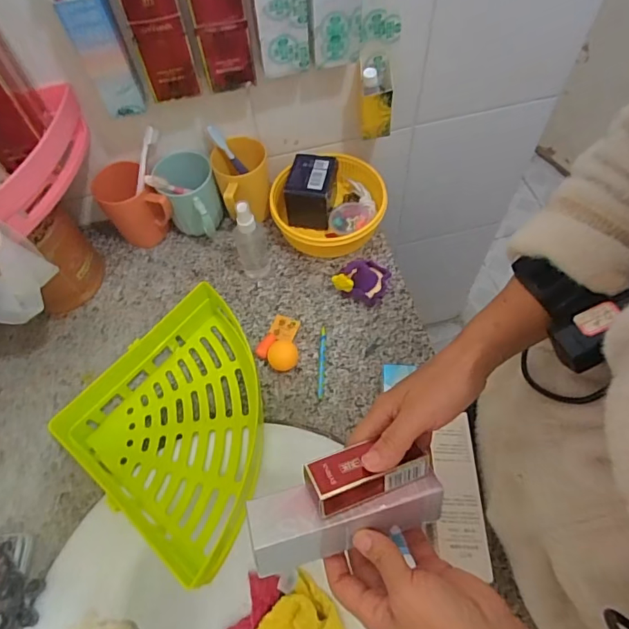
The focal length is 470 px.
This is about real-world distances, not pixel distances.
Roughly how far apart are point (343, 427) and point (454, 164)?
1.773 ft

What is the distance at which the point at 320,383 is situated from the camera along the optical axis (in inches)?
23.50

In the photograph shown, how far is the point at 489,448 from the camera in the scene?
46.9 centimetres

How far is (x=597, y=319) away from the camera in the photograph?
12.86 inches

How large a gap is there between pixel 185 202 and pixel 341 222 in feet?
0.734

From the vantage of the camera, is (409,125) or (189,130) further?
(409,125)

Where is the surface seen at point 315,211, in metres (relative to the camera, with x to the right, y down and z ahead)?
(0.001, -0.166, 0.719)

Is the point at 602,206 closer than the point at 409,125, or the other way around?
the point at 602,206

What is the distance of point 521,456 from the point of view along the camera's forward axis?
40.4cm

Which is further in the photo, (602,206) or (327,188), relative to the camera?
(327,188)

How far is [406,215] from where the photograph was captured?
3.049 feet

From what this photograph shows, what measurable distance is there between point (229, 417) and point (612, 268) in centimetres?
42.4

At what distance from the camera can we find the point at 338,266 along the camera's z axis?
0.676 metres

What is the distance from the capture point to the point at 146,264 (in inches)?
27.10

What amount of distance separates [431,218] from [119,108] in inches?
25.06

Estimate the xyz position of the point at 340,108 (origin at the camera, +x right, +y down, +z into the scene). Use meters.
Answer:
(0.037, -0.300, 0.653)

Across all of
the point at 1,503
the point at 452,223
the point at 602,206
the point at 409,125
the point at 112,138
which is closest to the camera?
the point at 602,206

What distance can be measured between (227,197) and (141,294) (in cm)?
19.1

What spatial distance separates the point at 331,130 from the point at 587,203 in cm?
43.6

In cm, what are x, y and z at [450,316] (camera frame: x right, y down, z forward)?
(40.9, -0.2, 141.3)

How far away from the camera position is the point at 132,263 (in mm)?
690

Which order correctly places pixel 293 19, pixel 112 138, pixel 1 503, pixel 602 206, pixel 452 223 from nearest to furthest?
pixel 602 206, pixel 293 19, pixel 1 503, pixel 112 138, pixel 452 223

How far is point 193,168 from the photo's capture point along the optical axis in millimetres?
682
